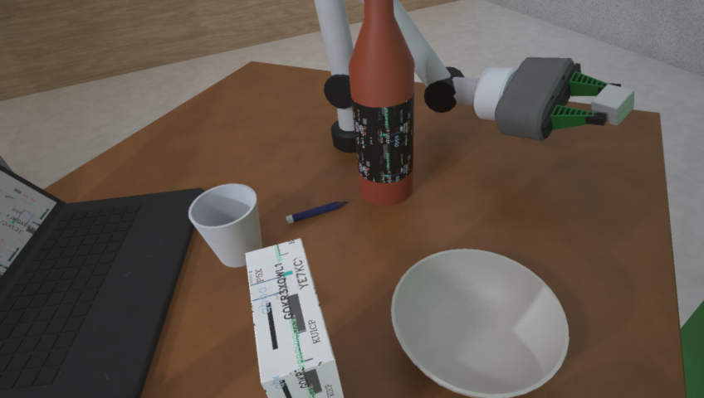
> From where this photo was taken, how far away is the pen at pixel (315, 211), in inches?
21.3 in
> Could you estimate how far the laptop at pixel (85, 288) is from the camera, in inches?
18.5 in
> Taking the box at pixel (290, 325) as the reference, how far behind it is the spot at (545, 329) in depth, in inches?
5.2 in
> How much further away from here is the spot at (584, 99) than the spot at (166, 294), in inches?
73.9 in
